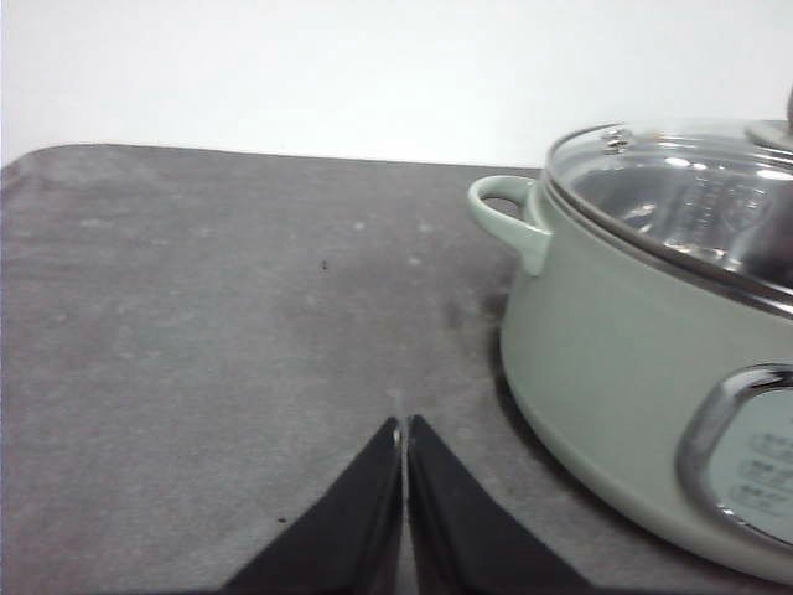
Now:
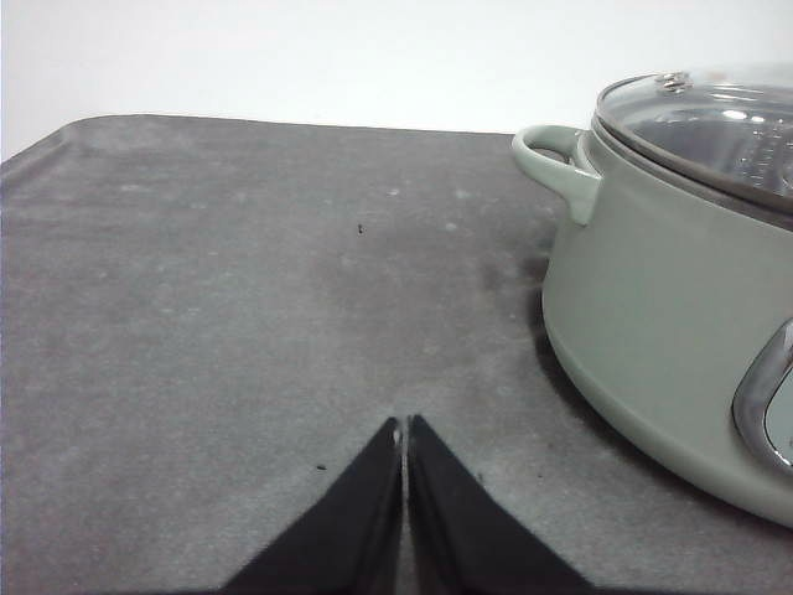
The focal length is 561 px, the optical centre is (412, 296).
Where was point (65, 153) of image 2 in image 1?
[23, 185]
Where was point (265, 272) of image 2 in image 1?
[228, 312]
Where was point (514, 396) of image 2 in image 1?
[475, 438]
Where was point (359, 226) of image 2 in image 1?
[324, 262]
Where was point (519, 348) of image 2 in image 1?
[480, 389]
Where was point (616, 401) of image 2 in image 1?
[570, 446]
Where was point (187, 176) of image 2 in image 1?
[149, 210]
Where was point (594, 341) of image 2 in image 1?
[548, 388]
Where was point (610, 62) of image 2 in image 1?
[567, 98]
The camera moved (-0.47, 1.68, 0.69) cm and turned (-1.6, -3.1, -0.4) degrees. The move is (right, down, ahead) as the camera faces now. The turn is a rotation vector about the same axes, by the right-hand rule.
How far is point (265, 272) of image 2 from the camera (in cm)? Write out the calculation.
In image 1: (228, 312)
Lens distortion: small
Without the rotation = (228, 312) rotated by (1.6, 3.1, 0.4) degrees = (261, 295)
Disparity in y = 295 - 272 = 23 px
Pixels from centre = 295 - 296 = -1 px
Depth = (focal length * move down - pixels from centre * move ahead) / disparity = (561 * 1.68 - (-1) * 0.69) / 23 = (942.48 - (-0.69)) / 23 = 943.17 / 23 = 41.0 cm
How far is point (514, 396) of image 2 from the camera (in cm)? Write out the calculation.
In image 1: (475, 438)
Lens distortion: small
Without the rotation = (475, 438) rotated by (1.6, 3.1, 0.4) degrees = (504, 423)
Disparity in y = 423 - 396 = 27 px
Pixels from centre = 423 - 296 = 127 px
Depth = (focal length * move down - pixels from centre * move ahead) / disparity = (561 * 1.68 - 127 * 0.69) / 27 = (942.48 - 87.63) / 27 = 854.85 / 27 = 31.7 cm
